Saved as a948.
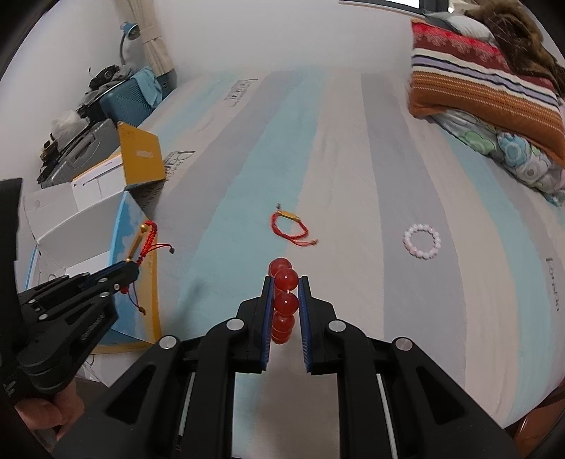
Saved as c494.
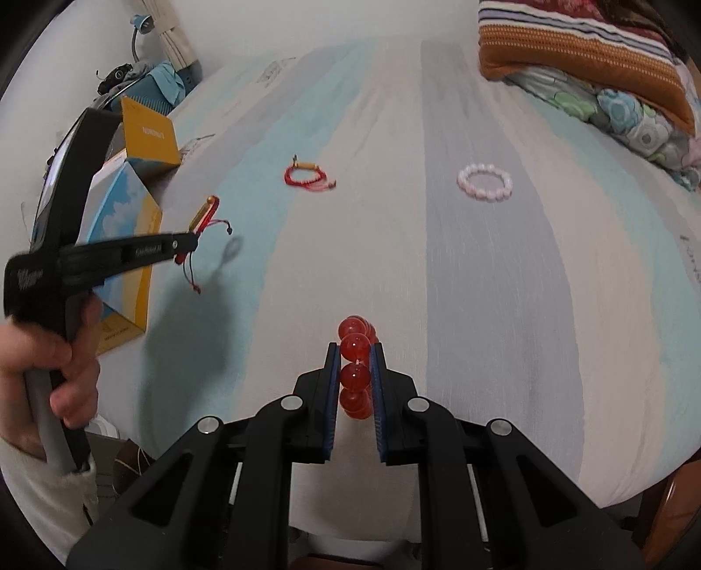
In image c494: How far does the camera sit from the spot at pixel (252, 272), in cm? 25.9 cm.
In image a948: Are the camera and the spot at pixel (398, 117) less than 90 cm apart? Yes.
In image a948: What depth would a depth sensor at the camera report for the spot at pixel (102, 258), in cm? 34.1 cm.
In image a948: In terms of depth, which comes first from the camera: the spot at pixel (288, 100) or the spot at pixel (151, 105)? The spot at pixel (288, 100).
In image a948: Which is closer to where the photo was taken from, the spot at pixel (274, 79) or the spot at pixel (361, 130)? The spot at pixel (361, 130).
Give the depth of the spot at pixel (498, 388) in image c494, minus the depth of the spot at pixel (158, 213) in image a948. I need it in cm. -23.2 cm.
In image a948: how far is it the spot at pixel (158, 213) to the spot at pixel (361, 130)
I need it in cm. 56.9 cm.
